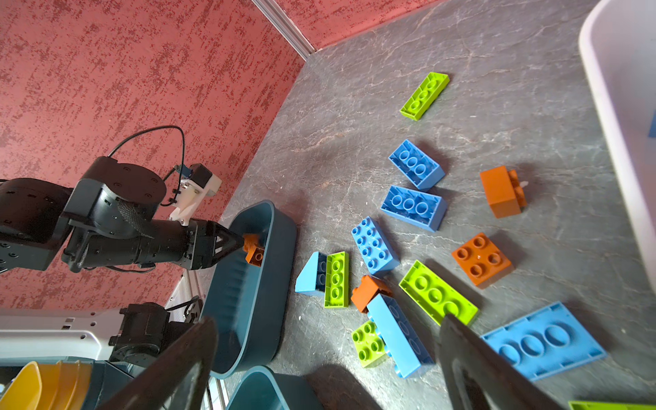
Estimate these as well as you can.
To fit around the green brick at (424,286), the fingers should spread 3.2 centimetres.
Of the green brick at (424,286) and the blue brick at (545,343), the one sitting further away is the green brick.
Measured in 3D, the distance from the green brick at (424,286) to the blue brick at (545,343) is 8.6 centimetres.
